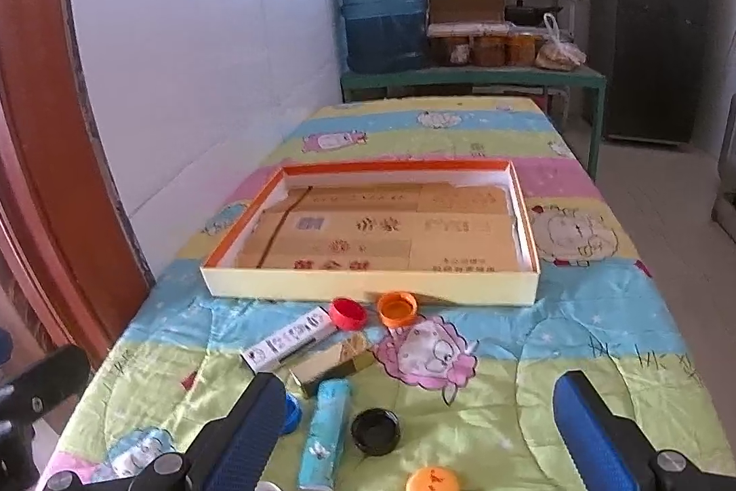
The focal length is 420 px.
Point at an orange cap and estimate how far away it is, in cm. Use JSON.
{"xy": [398, 308], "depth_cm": 33.7}
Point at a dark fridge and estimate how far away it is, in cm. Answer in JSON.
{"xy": [648, 9], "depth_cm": 162.0}
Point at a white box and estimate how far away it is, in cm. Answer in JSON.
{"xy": [289, 338], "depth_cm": 30.8}
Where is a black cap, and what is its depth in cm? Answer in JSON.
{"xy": [377, 430], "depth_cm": 24.7}
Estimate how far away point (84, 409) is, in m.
0.248
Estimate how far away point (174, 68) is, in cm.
39.2
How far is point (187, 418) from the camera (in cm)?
25.3
